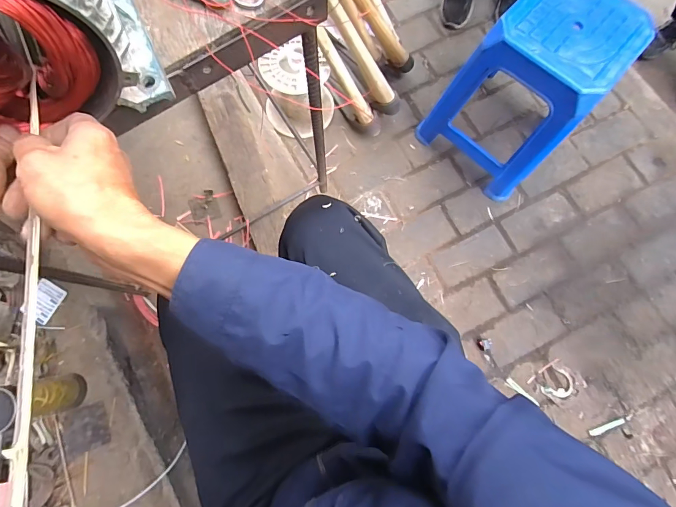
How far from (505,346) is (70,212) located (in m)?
1.14

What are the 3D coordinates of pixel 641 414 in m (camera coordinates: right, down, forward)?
(0.813, 0.429, 1.090)

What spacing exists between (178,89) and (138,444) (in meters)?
0.65

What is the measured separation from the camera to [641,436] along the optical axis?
107.3cm

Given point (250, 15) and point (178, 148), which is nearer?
point (250, 15)

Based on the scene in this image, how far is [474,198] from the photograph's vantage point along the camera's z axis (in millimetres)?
1208

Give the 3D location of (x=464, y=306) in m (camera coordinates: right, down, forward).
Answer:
(0.365, 0.153, 1.138)

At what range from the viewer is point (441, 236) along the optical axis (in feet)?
3.89

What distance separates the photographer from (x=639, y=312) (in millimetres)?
1158

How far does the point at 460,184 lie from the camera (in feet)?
4.05

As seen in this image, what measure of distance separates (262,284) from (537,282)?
1.12 metres

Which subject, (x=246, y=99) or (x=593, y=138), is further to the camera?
(x=593, y=138)

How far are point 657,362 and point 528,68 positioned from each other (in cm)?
91.1

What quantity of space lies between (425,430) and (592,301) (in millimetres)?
1163

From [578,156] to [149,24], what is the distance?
1.37m

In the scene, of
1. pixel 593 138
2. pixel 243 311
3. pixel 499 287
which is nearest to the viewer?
pixel 243 311

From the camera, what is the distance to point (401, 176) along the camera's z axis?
1.22 m

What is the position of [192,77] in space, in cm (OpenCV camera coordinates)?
(-15.4, -18.5, 38.2)

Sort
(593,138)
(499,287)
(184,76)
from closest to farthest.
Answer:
(184,76) → (499,287) → (593,138)

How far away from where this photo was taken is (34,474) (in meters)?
0.66

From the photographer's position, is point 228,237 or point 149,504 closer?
point 149,504

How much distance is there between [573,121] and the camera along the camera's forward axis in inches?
34.68

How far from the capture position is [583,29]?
859mm
